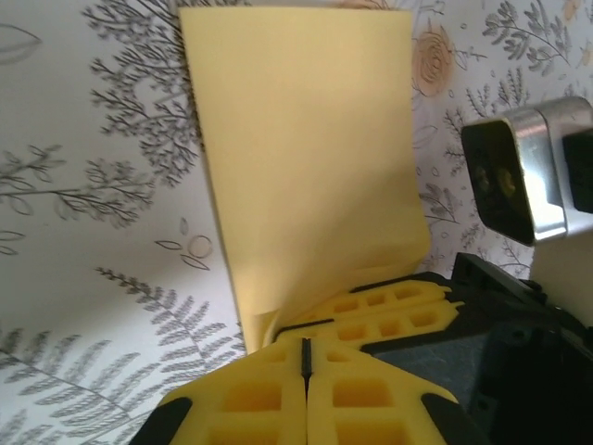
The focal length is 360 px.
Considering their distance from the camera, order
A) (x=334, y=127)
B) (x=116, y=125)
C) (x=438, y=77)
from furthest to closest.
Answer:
(x=438, y=77) → (x=334, y=127) → (x=116, y=125)

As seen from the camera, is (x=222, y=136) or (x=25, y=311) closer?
(x=25, y=311)

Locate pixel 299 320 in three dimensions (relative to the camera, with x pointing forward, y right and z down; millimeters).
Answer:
(137, 0, 37)

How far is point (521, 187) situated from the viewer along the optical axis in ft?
0.357

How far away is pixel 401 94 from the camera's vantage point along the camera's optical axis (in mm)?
148

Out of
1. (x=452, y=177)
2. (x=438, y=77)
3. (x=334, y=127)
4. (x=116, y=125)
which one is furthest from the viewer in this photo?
(x=452, y=177)

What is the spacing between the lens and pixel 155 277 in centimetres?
10.5

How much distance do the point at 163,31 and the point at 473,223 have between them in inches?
7.23

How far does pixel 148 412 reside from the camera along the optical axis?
113mm

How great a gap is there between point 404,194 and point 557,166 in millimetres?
65

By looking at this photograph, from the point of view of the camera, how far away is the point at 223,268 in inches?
4.63

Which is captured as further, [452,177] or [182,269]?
[452,177]

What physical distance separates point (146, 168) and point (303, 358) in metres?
0.064

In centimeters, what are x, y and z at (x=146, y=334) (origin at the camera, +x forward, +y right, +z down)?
(10.7, -4.6, 3.3)

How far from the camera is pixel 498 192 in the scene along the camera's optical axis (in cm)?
12.2

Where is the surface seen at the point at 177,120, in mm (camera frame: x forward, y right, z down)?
(99, -34, -28)

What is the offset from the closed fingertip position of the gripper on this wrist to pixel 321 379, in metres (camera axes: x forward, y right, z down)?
(-0.025, 0.002, -0.005)

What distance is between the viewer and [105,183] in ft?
0.302

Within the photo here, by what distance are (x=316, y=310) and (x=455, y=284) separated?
0.179ft

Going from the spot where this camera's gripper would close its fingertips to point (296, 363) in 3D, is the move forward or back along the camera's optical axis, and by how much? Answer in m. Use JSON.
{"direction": "back", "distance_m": 0.018}

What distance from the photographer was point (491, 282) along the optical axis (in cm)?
13.9

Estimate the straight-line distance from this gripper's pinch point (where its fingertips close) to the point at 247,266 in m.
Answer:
0.040

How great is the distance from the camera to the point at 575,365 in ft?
0.345

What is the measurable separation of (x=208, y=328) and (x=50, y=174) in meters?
0.064

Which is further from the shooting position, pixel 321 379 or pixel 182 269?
pixel 182 269

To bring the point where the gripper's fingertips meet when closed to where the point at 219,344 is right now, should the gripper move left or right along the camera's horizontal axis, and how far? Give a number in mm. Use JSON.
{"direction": "left", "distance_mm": 29}

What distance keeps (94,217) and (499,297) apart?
0.126 meters
